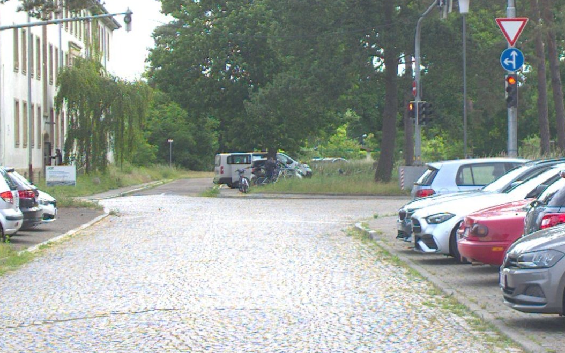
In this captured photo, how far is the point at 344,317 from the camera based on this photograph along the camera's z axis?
57.0ft

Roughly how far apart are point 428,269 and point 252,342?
10532 mm

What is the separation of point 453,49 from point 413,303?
52387 millimetres

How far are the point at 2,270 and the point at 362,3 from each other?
51528 millimetres

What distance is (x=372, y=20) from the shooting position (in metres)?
73.7

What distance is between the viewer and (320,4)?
73307 millimetres

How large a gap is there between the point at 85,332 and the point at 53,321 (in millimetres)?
1522

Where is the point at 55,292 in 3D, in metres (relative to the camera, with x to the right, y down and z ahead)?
(-2.56, 1.30, 20.66)

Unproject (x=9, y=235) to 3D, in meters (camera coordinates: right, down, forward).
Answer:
(-4.16, 0.90, 27.98)

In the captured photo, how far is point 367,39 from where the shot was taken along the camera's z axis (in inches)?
2954

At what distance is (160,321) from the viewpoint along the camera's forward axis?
54.9ft

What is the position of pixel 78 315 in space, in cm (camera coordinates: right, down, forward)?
(-198, 133, 1774)

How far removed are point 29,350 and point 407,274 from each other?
10852 millimetres

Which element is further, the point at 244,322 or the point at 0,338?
the point at 244,322

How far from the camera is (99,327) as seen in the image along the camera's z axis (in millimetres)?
16434

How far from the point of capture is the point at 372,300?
64.6 ft

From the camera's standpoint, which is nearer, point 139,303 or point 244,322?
point 244,322

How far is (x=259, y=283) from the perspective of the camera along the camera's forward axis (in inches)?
858

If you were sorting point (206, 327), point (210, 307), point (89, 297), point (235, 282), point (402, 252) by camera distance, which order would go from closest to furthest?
point (206, 327) → point (210, 307) → point (89, 297) → point (235, 282) → point (402, 252)

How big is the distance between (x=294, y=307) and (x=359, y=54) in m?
57.1

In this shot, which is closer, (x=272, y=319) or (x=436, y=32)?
(x=272, y=319)

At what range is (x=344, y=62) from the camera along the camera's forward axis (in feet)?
240

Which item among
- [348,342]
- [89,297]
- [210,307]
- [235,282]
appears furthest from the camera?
[235,282]
